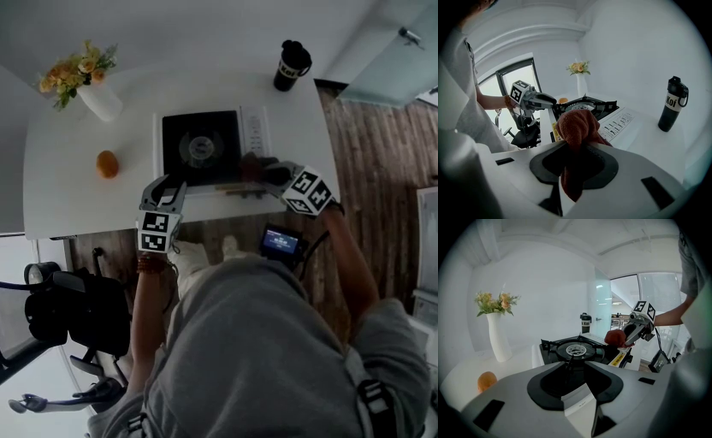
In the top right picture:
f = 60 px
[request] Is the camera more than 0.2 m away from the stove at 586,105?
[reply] yes
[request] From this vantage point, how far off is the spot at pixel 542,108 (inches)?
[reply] about 10.2 in
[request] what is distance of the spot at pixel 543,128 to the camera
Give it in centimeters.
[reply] about 30.7 cm
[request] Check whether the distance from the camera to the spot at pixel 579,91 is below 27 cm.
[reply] no
